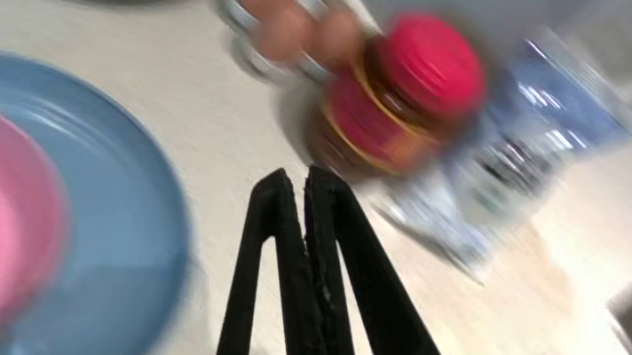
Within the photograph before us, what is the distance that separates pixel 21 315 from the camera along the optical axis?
0.893ft

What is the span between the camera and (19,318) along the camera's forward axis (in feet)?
0.890

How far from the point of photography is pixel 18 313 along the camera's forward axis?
27.1 cm

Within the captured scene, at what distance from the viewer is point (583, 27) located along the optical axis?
0.443 meters

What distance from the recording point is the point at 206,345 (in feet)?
1.050

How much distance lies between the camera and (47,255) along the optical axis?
0.278 meters

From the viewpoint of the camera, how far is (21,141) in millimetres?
280

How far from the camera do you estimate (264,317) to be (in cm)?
34.5
